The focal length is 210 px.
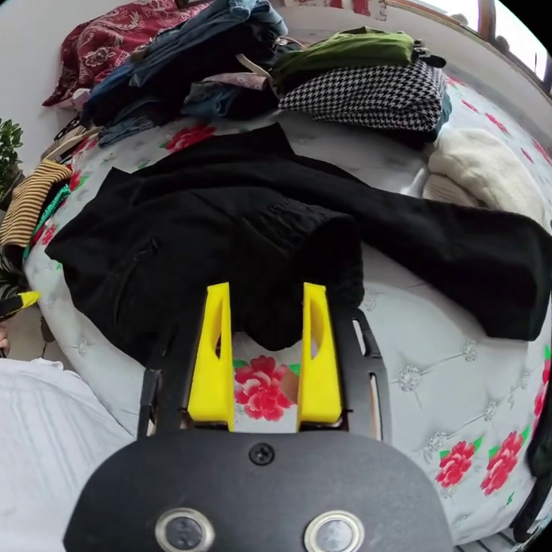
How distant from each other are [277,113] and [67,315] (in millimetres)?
667

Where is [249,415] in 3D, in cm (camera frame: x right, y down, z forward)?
(-3.0, 17.0, 22.2)

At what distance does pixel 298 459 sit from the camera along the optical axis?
41 mm

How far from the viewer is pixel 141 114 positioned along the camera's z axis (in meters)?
0.484

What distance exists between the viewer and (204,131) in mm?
454

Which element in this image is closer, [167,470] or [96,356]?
[167,470]

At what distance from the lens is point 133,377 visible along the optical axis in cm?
24.5

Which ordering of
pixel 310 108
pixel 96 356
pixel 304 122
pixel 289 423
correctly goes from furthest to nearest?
pixel 304 122 → pixel 310 108 → pixel 96 356 → pixel 289 423

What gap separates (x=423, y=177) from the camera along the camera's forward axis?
0.335 m

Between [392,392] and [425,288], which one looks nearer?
[392,392]

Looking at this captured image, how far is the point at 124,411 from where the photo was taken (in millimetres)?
224

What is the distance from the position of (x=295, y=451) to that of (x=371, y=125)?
1.555 ft

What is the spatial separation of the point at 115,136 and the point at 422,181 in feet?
3.030

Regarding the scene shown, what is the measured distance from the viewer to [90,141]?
0.617 metres

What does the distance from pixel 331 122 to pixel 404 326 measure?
0.446 m

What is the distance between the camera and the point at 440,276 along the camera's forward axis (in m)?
0.246

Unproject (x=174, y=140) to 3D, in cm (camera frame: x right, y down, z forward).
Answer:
(-26.3, -37.2, 46.2)

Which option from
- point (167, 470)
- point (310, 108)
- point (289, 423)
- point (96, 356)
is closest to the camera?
point (167, 470)

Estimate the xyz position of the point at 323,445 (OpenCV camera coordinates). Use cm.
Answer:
(1.4, 4.4, 4.4)

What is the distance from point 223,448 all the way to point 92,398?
1.235 feet

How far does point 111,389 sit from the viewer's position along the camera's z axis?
0.237 metres

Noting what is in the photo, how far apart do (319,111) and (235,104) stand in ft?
0.650

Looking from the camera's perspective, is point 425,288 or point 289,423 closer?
point 289,423
